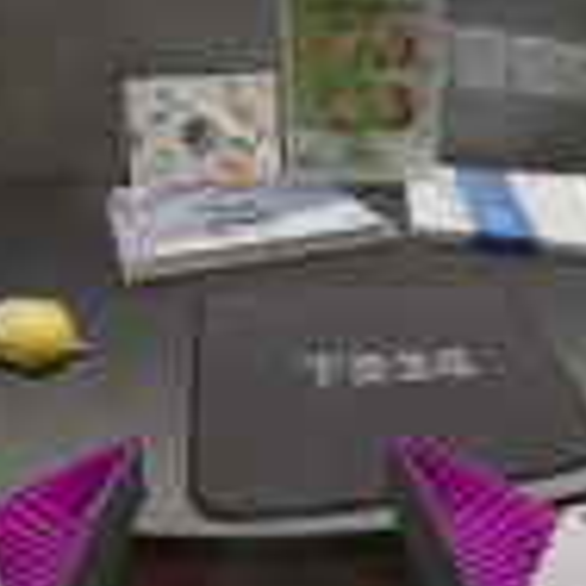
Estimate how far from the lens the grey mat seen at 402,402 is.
15.2 in or so.
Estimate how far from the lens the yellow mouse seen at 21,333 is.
15.0 in or so.
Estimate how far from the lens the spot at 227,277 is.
21.1 in or so.
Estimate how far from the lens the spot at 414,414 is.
14.8 in or so.
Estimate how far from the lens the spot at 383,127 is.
28.4 in or so.
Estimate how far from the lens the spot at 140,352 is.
16.8 in or so.
